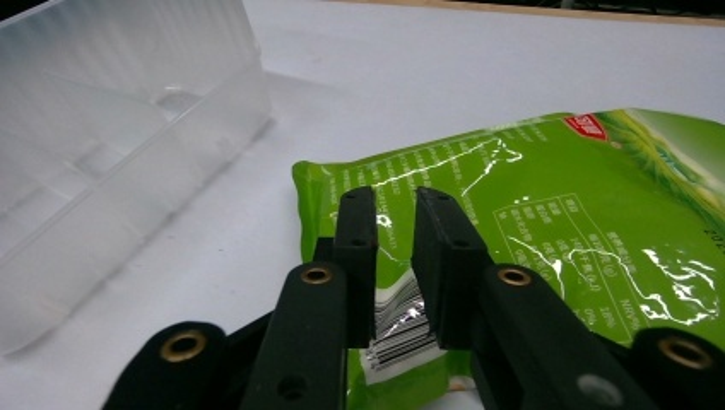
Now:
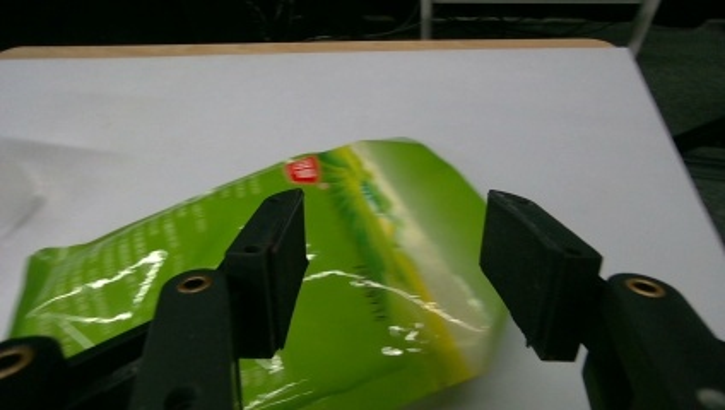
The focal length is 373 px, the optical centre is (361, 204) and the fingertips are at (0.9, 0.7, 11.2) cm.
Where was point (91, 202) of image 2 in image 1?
[320, 129]
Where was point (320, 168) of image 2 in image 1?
[604, 127]
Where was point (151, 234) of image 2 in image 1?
[434, 162]
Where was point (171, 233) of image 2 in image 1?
[455, 165]
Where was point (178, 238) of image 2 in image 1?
[461, 171]
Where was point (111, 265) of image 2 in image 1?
[398, 184]
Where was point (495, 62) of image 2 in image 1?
out of view
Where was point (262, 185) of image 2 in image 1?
[546, 133]
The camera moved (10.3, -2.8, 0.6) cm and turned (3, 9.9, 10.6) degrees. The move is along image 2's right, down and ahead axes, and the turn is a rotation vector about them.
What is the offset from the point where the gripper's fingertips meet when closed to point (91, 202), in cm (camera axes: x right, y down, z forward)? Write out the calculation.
Same point in image 1: (320, 129)
Lens distortion: small
With the camera's turn undone = (320, 129) rotated by (-3, -9.9, -10.6) degrees = (242, 162)
Parallax in x = 242 - 91 = 151 px
Pixels from centre = 242 - 361 = -119 px
Depth = (focal length * move right - pixels from centre * move ahead) / parallax = (373 * 10.3 - (-119) * 0.6) / 151 = (3841.9 - (-71.4)) / 151 = 3913.3 / 151 = 25.9 cm
Right of the camera ≈ -19.0 cm
Down from the camera ≈ -0.2 cm
Offset = (right, down, depth) - fingertips = (-19.0, -0.2, 25.9) - (0.9, 0.7, 11.2) = (-19.9, -0.9, 14.7) cm
Between the fingers? no
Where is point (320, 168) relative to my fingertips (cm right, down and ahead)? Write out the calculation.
Same point in image 1: (604, 127)
Lens distortion: small
With the camera's turn undone = (604, 127) rotated by (-3, -9.9, -10.6) degrees = (505, 119)
Parallax in x = 505 - 320 = 185 px
Pixels from centre = 505 - 361 = 144 px
Depth = (focal length * move right - pixels from centre * move ahead) / parallax = (373 * 10.3 - 144 * 0.6) / 185 = (3841.9 - 86.4) / 185 = 3755.5 / 185 = 20.3 cm
Right of the camera = (x - centre x) * depth / focal length = (320 - 361) * 20.3 / 373 = -2.2 cm
Down from the camera = (y - centre y) * depth / focal length = (168 - 204) * 20.3 / 373 = -2.0 cm
Offset = (right, down, depth) - fingertips = (-2.2, -2.0, 20.3) - (0.9, 0.7, 11.2) = (-3.1, -2.7, 9.1) cm
Between the fingers? no
